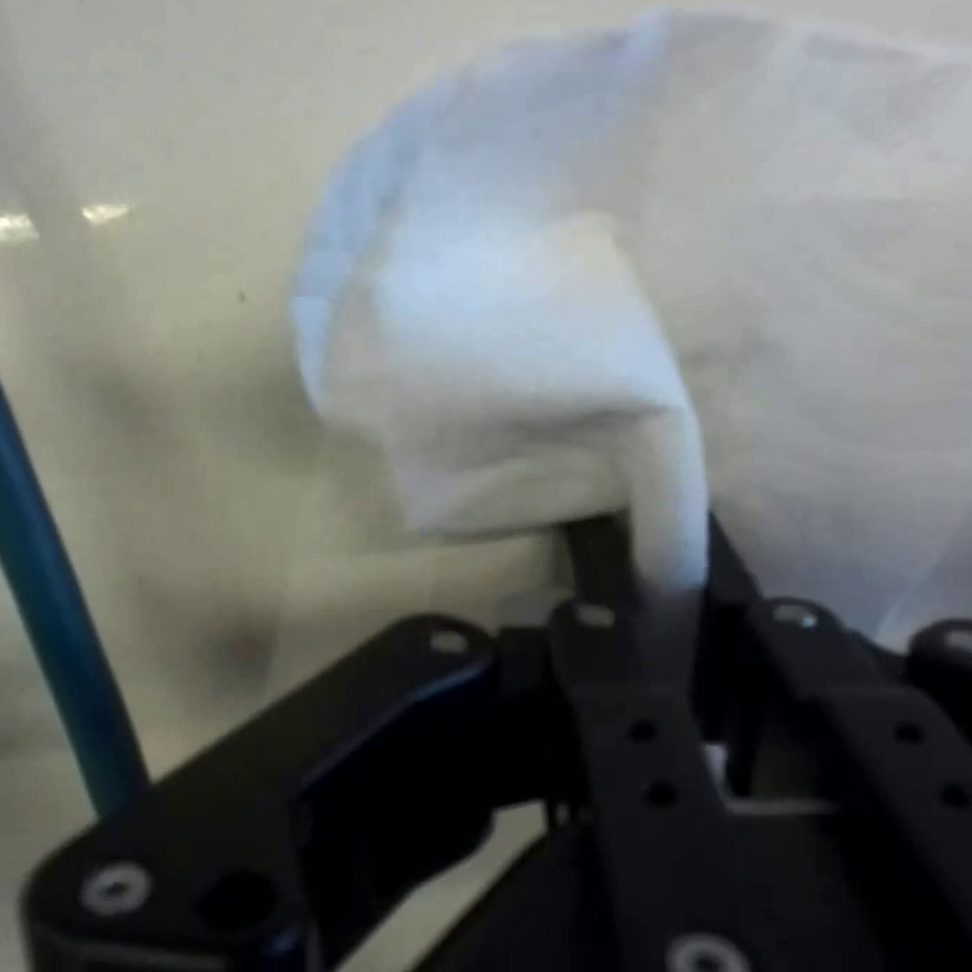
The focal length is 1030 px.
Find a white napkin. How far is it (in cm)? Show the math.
Pixel: (846, 241)
Edge pixels: (648, 571), (771, 20)
Size in pixels = √((771 - 648)² + (571 - 20)²) = 565 px
Physical size ≈ 7.9 cm
Distance from the camera = focal length × physical size / size in pixels = 1030 × 7.9 / 565 = 14.4 cm
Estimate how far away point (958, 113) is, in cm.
14.8
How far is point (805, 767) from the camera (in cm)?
10.6
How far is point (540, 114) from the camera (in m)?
0.146
